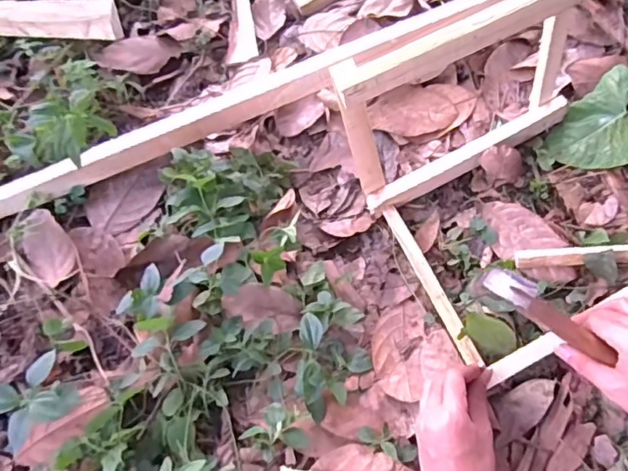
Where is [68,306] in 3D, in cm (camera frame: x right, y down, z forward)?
(-27.3, 7.8, 69.3)

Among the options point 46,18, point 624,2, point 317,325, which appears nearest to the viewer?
point 317,325

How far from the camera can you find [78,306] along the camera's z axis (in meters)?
0.694

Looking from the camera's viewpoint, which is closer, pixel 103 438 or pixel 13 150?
pixel 103 438

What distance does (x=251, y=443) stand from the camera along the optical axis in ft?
2.011

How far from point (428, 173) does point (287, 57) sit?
306 mm

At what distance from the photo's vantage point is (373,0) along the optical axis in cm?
83.9

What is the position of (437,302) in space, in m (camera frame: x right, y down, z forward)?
(0.144, 0.076, 0.631)

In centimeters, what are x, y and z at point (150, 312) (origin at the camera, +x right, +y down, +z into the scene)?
(-16.1, 7.6, 60.7)

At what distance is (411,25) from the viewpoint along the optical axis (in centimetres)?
76.2

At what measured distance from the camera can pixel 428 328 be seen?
2.083 ft

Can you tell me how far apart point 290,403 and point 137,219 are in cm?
30.7

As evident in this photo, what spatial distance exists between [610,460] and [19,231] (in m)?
0.690

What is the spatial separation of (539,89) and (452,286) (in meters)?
0.267

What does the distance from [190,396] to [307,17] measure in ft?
1.905

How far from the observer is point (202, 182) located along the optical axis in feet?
2.194

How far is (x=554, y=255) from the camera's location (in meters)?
0.608

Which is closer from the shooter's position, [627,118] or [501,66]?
[627,118]

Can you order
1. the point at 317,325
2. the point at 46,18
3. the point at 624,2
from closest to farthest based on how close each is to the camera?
1. the point at 317,325
2. the point at 624,2
3. the point at 46,18

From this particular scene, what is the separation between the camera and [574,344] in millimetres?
501

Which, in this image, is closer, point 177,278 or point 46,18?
point 177,278

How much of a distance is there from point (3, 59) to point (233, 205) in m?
0.451

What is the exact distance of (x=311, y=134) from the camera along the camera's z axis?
0.788 metres
